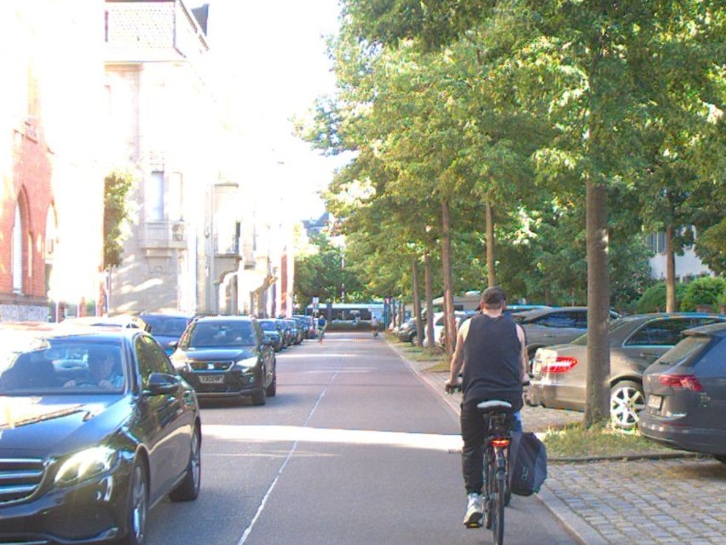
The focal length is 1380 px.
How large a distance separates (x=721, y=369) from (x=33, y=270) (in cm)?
2262

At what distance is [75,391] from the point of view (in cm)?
989

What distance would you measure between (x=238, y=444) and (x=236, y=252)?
63478mm

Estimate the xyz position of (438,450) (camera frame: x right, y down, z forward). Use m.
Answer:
(0.91, 2.06, 16.61)

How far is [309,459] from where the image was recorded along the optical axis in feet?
50.3

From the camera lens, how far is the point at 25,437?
8511 mm

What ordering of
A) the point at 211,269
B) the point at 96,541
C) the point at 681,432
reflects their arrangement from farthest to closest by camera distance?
the point at 211,269
the point at 681,432
the point at 96,541

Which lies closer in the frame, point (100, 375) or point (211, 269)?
point (100, 375)

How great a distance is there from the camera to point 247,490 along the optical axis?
12.4 metres

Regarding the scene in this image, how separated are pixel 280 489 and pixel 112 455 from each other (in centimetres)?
380

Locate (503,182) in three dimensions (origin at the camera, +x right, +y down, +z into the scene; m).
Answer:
(2.63, -1.61, 25.71)

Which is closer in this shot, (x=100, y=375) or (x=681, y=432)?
(x=100, y=375)

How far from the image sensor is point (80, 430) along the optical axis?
28.7 ft

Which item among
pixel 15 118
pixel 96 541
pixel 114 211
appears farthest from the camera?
pixel 114 211

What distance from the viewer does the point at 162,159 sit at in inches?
2319

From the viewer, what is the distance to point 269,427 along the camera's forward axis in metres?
19.7

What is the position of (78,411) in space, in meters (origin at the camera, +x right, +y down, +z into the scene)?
(-1.89, 0.88, 9.18)

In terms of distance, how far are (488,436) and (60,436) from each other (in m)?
2.89

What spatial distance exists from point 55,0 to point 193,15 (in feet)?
122

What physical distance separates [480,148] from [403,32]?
9722 mm

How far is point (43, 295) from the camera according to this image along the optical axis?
33175mm

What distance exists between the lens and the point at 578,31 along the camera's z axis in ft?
46.9

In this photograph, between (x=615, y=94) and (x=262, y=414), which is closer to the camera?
(x=615, y=94)
